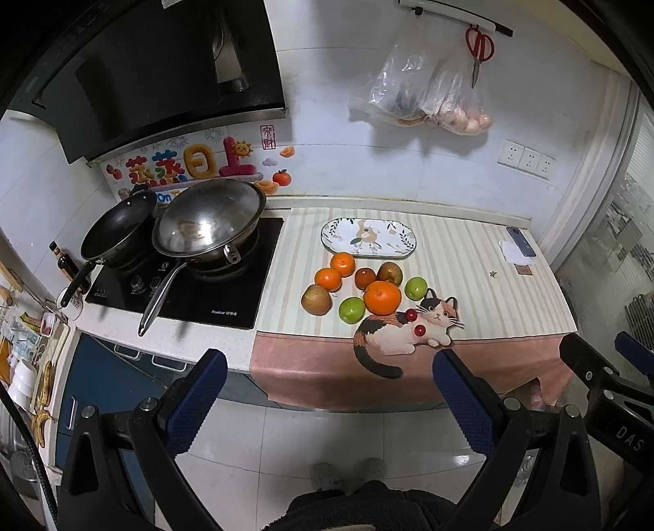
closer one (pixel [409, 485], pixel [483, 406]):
pixel [483, 406]
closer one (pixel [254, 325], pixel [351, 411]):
pixel [254, 325]
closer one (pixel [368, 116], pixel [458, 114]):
pixel [458, 114]
